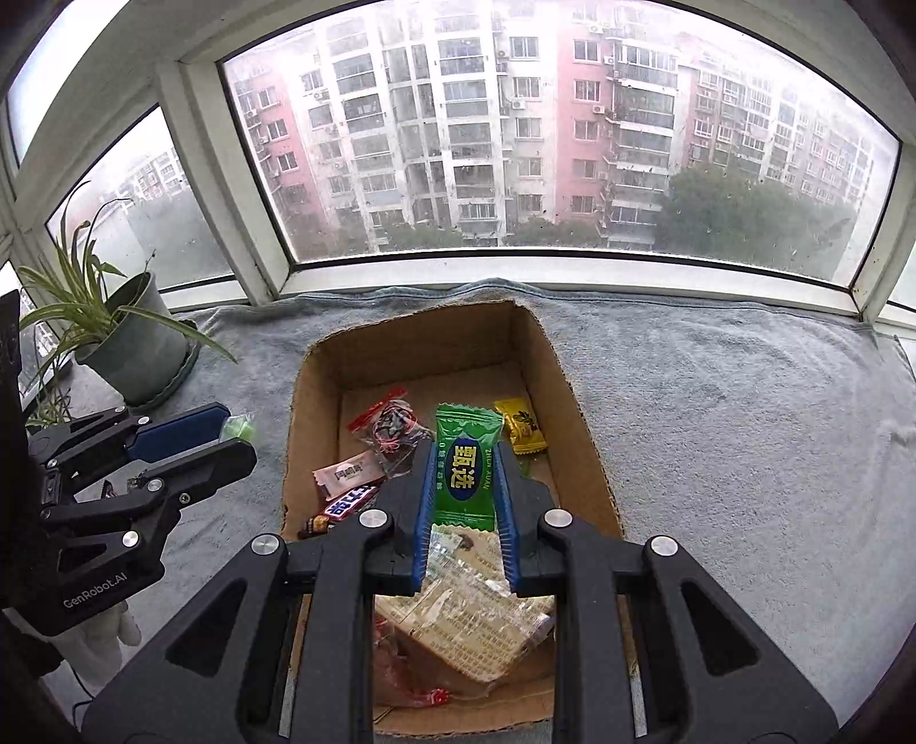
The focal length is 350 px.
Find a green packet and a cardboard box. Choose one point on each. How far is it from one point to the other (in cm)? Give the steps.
Green packet: at (469, 432), depth ≈ 12.3 cm
Cardboard box: at (475, 355), depth ≈ 28.4 cm
Offset across the image ≈ 3.2 cm
Depth offset = 28.4 − 12.3 = 16.1 cm
Straight-line distance = √(offset across the image² + depth offset²) = √(3.2² + 16.1²) = 16.4 cm
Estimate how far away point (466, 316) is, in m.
0.261
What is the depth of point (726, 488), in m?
0.197
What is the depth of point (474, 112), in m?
0.257
